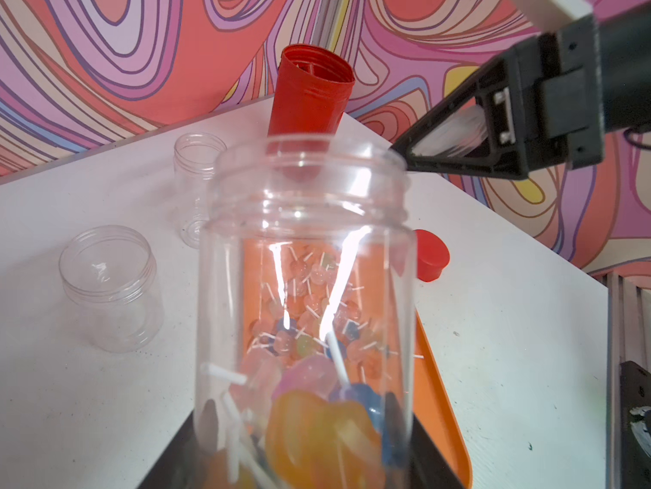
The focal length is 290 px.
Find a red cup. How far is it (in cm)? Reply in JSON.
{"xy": [314, 84], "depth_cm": 37.2}
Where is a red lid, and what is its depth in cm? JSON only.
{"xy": [432, 252], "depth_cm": 41.0}
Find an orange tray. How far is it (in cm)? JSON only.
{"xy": [432, 404], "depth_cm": 30.6}
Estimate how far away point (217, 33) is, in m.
0.497
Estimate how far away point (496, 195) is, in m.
0.600
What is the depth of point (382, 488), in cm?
6.2
